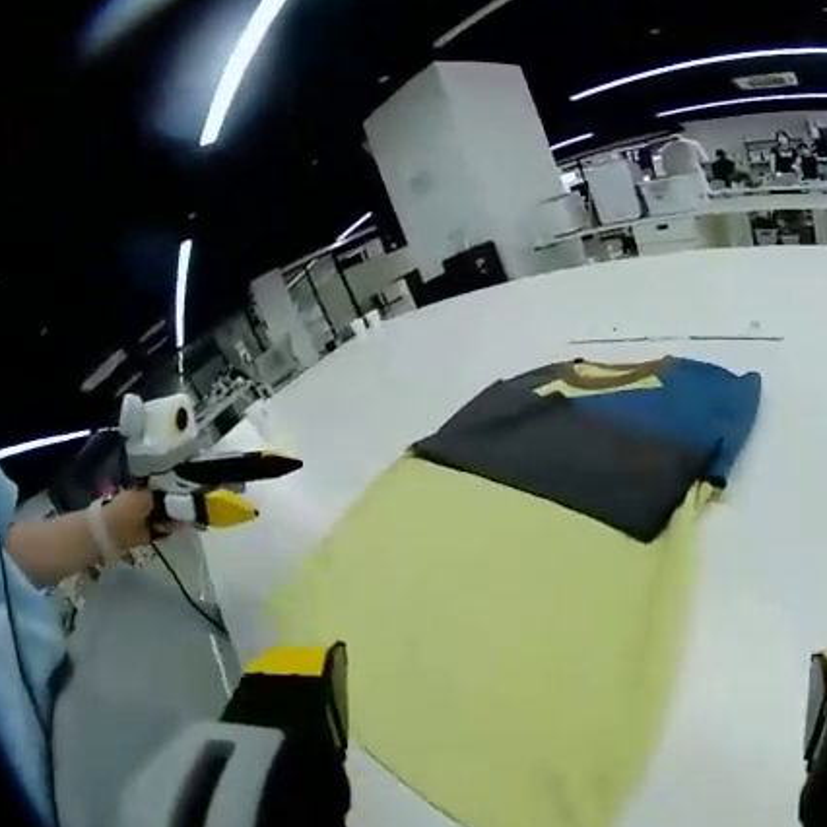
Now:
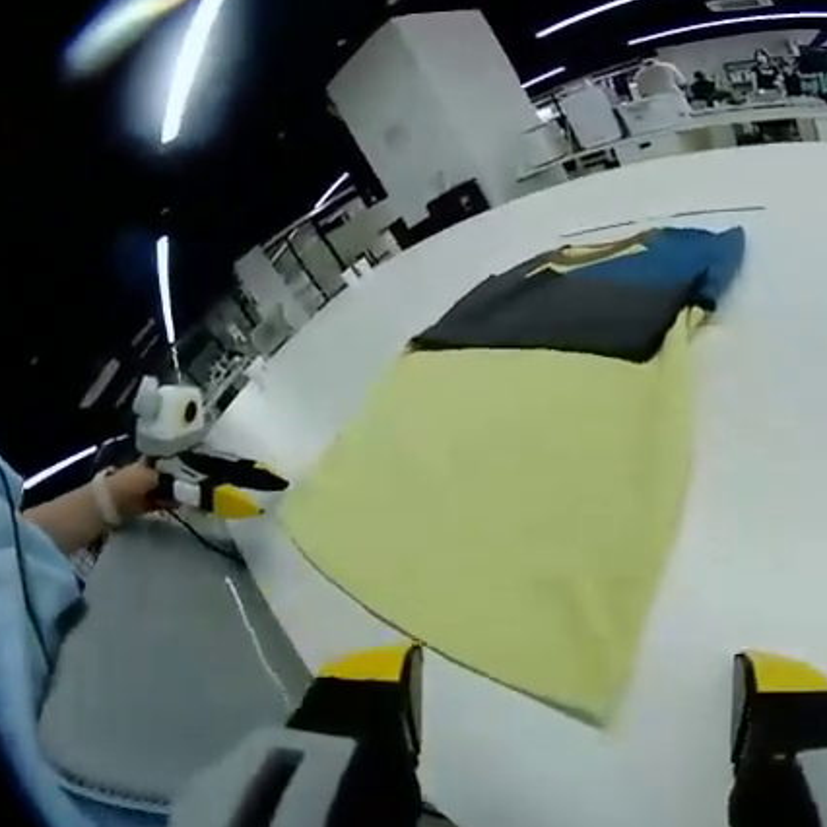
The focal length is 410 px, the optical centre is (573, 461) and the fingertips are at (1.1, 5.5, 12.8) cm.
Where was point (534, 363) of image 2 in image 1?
[535, 514]
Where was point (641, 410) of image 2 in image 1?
[640, 601]
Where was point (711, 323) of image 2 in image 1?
[720, 500]
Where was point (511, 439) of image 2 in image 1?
[507, 606]
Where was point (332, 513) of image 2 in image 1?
[318, 618]
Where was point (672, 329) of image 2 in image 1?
[680, 507]
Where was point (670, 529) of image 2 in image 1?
[658, 724]
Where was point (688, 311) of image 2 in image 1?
[698, 487]
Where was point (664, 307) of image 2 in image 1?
[674, 477]
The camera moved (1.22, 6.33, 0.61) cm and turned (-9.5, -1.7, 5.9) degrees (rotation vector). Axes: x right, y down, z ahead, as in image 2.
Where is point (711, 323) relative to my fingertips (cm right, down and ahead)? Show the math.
Same point in image 1: (720, 500)
Lens distortion: too large to triangulate
Depth ≈ 24.4 cm
Right of the camera ≈ 8.9 cm
Down from the camera ≈ -9.0 cm
From the fingertips = (right, down, depth) − fingertips = (8.9, -9.0, 24.4) − (1.1, 5.5, 12.8) = (7.8, -14.5, 11.6) cm
Between the fingers? no
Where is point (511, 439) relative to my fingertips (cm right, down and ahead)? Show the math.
Same point in image 1: (507, 606)
Lens distortion: too large to triangulate
Depth ≈ 23.9 cm
Right of the camera = (x − centre x) × depth ÷ focal length = (511 − 573) × 23.9 ÷ 410 = -3.6 cm
Down from the camera = (y − centre y) × depth ÷ focal length = (439 − 461) × 23.9 ÷ 410 = -1.3 cm
From the fingertips = (right, down, depth) − fingertips = (-3.6, -1.3, 23.9) − (1.1, 5.5, 12.8) = (-4.7, -6.8, 11.1) cm
Between the fingers? no
